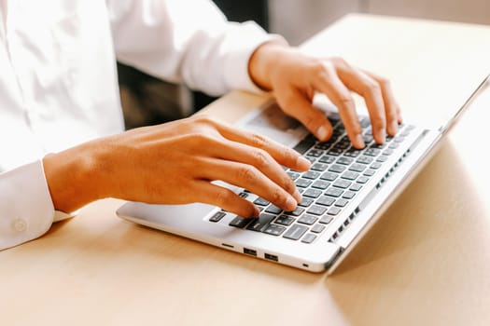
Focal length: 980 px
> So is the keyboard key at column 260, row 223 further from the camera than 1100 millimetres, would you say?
no
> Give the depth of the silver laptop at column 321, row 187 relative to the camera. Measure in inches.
Looks like 31.9 inches.
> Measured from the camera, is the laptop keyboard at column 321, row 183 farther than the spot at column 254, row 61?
no
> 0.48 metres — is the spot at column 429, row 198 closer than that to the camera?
no
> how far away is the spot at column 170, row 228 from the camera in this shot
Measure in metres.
Roughly 0.792 metres.
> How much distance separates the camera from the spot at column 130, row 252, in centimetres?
Approximately 78.0 centimetres.
